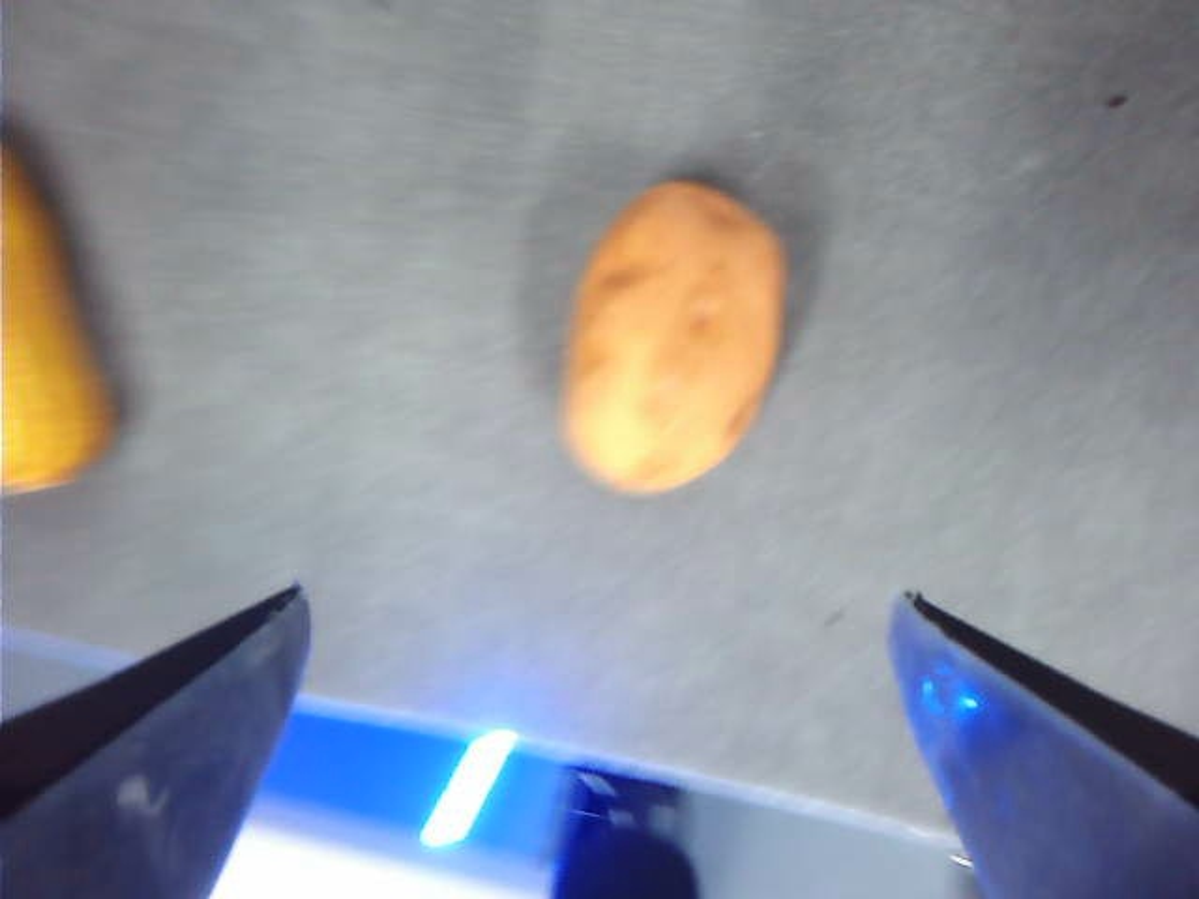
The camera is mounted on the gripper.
<question>In the real world, how wide is the potato? Round it. Answer in a sentence.</question>
<answer>My estimate is 7 centimetres.</answer>
<question>Give an estimate of the overall length of the potato. Round it. Tell me briefly.</question>
<answer>10 centimetres.</answer>
<question>What's the depth to the potato? Round it. Tell me briefly.</question>
<answer>Somewhere near 25 centimetres.</answer>
